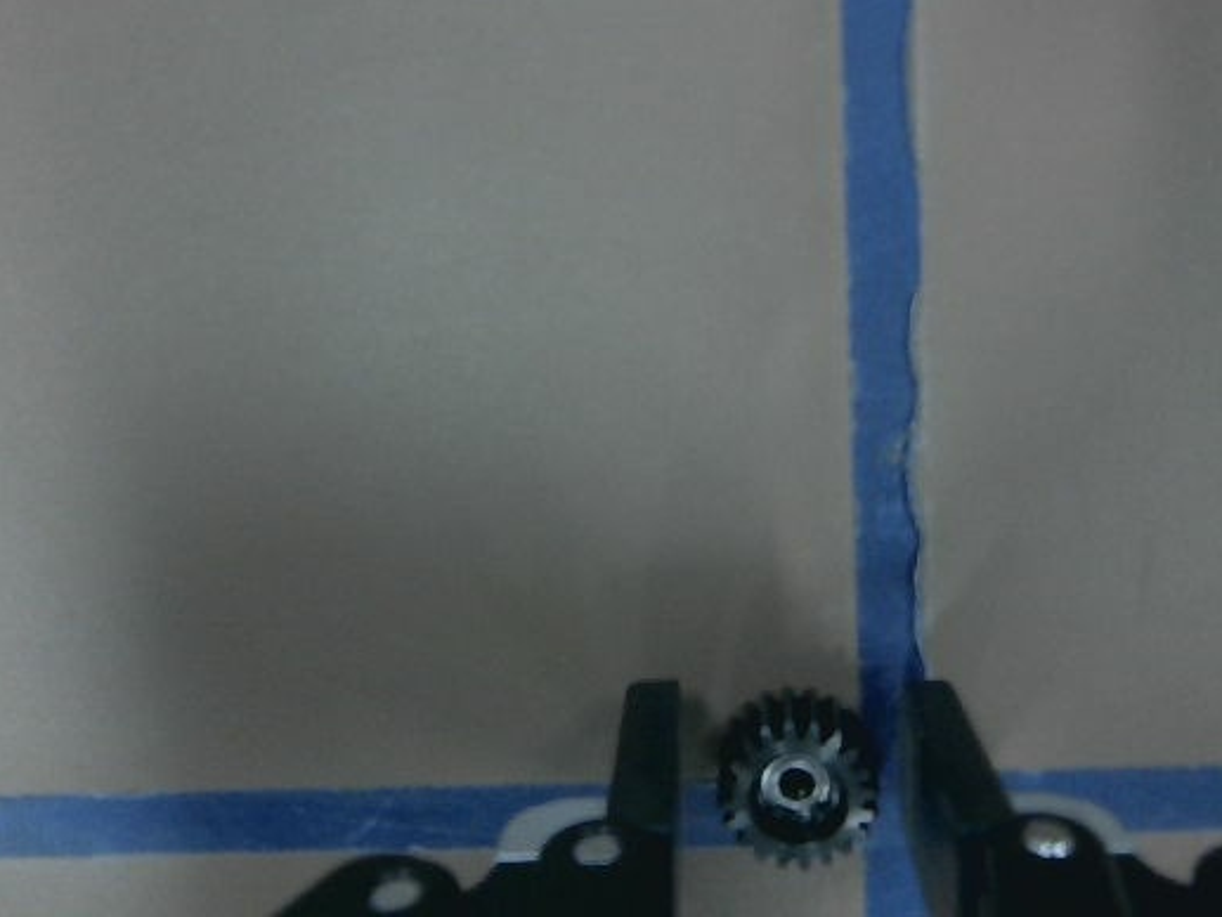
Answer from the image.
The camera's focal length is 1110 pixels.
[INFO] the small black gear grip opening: 2cm.
